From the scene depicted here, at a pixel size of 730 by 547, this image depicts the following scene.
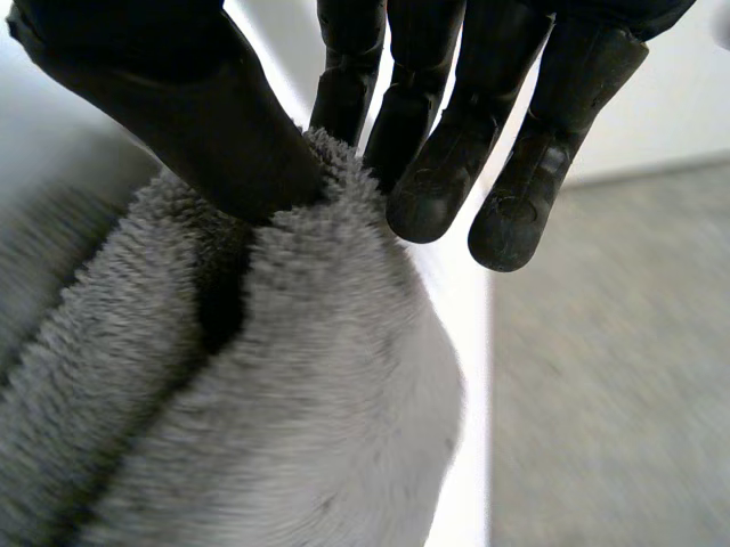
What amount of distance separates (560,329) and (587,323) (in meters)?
0.04

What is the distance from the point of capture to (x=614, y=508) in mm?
574

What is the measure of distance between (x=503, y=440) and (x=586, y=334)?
0.689ft

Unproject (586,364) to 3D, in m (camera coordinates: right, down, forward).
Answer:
(0.342, 0.143, 0.677)

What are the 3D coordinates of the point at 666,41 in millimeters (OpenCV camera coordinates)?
(419, -313, 610)

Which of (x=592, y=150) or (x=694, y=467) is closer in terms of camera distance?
(x=694, y=467)

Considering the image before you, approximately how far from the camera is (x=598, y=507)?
1.907 ft

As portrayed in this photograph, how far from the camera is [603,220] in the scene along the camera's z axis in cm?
78.5

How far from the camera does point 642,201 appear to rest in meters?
0.77

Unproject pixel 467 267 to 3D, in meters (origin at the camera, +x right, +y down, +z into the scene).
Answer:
(0.173, -0.004, 0.736)

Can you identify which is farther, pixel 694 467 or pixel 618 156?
pixel 618 156

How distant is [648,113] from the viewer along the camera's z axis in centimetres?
70.0

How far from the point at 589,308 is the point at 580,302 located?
17 millimetres

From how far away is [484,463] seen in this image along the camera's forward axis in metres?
0.65

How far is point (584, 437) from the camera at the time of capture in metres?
0.63

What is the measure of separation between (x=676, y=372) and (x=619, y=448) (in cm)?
13.4

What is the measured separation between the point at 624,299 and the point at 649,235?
0.13m

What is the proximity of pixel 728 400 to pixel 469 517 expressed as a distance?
369 millimetres

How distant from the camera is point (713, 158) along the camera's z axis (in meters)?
0.75

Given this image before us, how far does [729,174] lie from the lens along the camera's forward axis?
2.395ft
